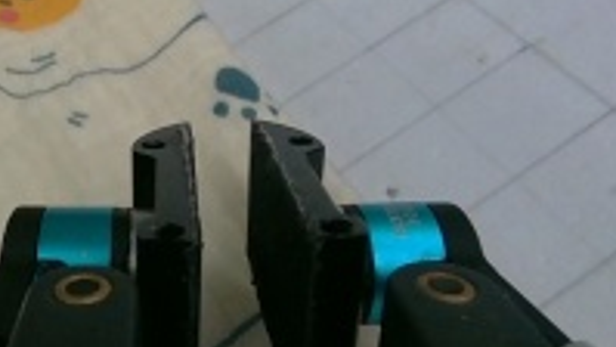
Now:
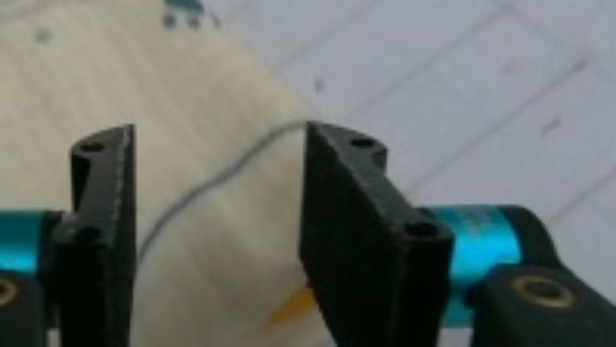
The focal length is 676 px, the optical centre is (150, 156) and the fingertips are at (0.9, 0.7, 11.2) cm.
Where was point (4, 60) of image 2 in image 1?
[34, 144]
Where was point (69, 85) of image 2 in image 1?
[105, 179]
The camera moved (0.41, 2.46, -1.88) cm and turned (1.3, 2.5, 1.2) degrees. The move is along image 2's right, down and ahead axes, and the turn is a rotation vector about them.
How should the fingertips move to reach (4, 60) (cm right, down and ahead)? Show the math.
Same point in image 1: (34, 144)
Lens distortion: small
Corrected for the turn = (34, 144) rotated by (-1.3, -2.5, -1.2) degrees = (3, 162)
Disparity in y = 162 - 60 = 102 px
Pixels from centre = 162 - 156 = 6 px
Depth = (focal length · move down - pixels from centre · move ahead) / disparity = (676 · 2.46 - 6 · (-1.88)) / 102 = (1662.96 - (-11.28)) / 102 = 1674.24 / 102 = 16.4 cm
Right of the camera = (x - centre x) · depth / focal length = (4 - 150) · 16.4 / 676 = -3.5 cm
Down from the camera = (y - centre y) · depth / focal length = (60 - 156) · 16.4 / 676 = -2.3 cm
From the fingertips = (right, down, depth) - fingertips = (-3.5, -2.3, 16.4) - (0.9, 0.7, 11.2) = (-4.4, -3.0, 5.2) cm
If I closed now, would that point be between the fingertips? no
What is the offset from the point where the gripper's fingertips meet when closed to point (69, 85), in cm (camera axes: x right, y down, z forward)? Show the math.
Same point in image 1: (105, 179)
Lens distortion: small
Corrected for the turn = (105, 179) rotated by (-1.3, -2.5, -1.2) degrees = (76, 196)
Disparity in y = 196 - 85 = 111 px
Pixels from centre = 196 - 156 = 40 px
Depth = (focal length · move down - pixels from centre · move ahead) / disparity = (676 · 2.46 - 40 · (-1.88)) / 111 = (1662.96 - (-75.2)) / 111 = 1738.16 / 111 = 15.7 cm
Right of the camera = (x - centre x) · depth / focal length = (69 - 150) · 15.7 / 676 = -1.9 cm
Down from the camera = (y - centre y) · depth / focal length = (85 - 156) · 15.7 / 676 = -1.6 cm
From the fingertips = (right, down, depth) - fingertips = (-1.9, -1.6, 15.7) - (0.9, 0.7, 11.2) = (-2.8, -2.3, 4.5) cm
If I closed now, would that point be between the fingertips? no
